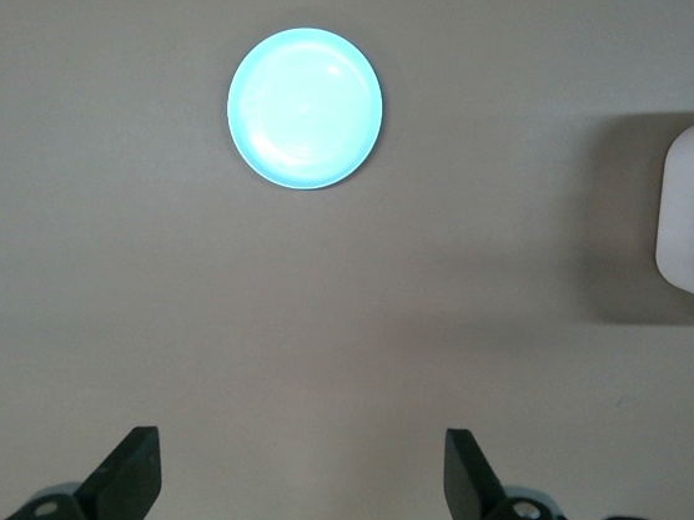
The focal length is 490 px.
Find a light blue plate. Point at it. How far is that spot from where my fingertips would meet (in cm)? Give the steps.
Where the fingertips would meet: at (301, 456), depth ≈ 16.4 cm
Light blue plate: at (305, 94), depth ≈ 58.3 cm
Ahead = object depth - fingertip depth = 58.3 - 16.4 = 41.9 cm
Right of the fingertips ≈ -2.2 cm
Down from the fingertips ≈ -27.9 cm
Distance = sqrt(ahead^2 + right^2 + down^2) = sqrt(41.9^2 + (-2.2)^2 + (-27.9)^2) = 50.4 cm
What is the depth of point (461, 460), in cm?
13.1
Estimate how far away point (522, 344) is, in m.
0.624
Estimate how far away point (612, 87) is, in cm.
56.8
